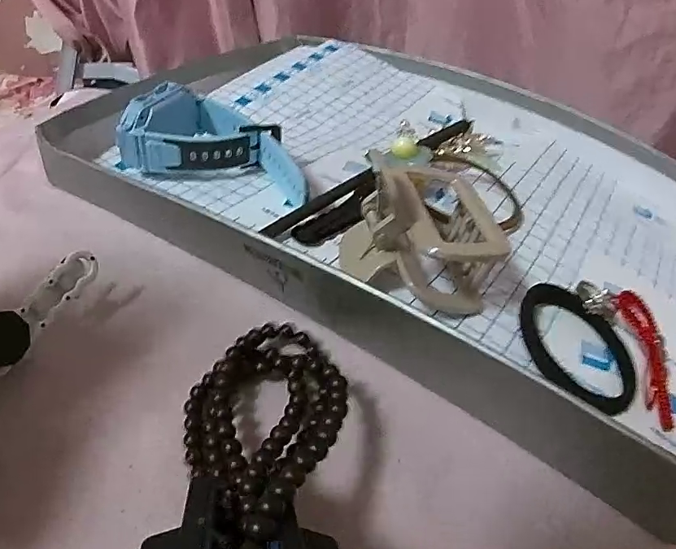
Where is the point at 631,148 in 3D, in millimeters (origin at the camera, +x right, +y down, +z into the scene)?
(198, -91, 286)

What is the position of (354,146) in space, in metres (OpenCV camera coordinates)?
(0.011, -0.075, 0.288)

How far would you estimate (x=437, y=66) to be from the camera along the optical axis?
0.345 meters

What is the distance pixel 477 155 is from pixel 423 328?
0.567 feet

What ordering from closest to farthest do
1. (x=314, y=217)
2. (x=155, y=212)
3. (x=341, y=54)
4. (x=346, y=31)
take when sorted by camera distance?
(x=155, y=212) → (x=314, y=217) → (x=341, y=54) → (x=346, y=31)

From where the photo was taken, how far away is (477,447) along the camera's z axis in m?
0.141

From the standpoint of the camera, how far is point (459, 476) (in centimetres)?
13.4

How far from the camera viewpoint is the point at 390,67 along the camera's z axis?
35.9 cm

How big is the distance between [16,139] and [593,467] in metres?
0.386

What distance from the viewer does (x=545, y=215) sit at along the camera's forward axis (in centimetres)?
24.3

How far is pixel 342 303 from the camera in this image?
0.155 meters

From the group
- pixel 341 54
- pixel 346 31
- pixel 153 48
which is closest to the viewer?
pixel 341 54

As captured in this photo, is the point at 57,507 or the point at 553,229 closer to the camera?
the point at 57,507

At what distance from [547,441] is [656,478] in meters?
0.036

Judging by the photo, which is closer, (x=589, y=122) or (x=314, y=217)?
(x=314, y=217)

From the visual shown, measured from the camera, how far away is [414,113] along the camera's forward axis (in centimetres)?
32.7

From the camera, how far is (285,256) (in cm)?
15.5

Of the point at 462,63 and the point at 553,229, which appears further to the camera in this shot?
the point at 462,63

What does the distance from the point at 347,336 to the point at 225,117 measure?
152mm

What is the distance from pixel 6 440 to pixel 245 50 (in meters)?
0.325

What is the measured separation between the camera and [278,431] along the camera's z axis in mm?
129

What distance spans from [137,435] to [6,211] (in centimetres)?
18.0

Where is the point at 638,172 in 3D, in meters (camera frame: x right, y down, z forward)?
(0.202, -0.075, 0.285)
